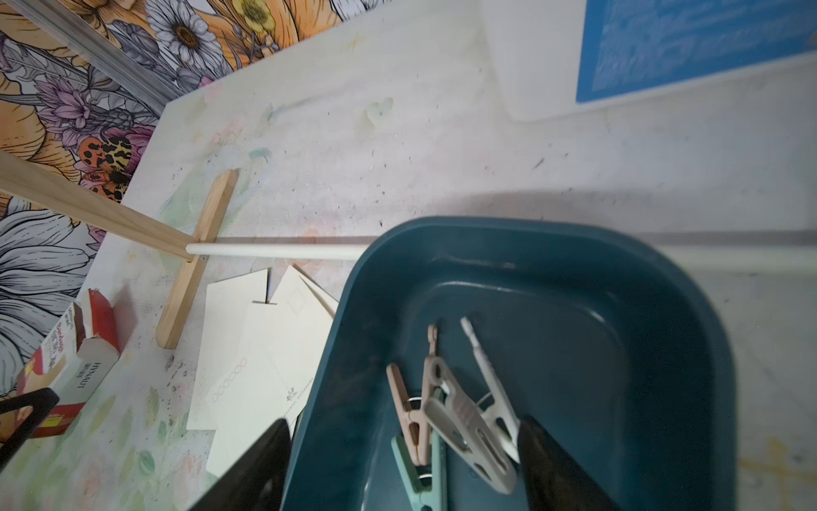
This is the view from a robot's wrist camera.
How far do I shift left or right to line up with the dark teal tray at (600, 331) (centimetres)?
Right 11.2 centimetres
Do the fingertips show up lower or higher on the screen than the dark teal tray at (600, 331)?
Lower
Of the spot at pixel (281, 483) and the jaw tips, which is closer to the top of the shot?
The jaw tips
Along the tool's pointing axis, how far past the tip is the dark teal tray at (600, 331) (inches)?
2.7 inches
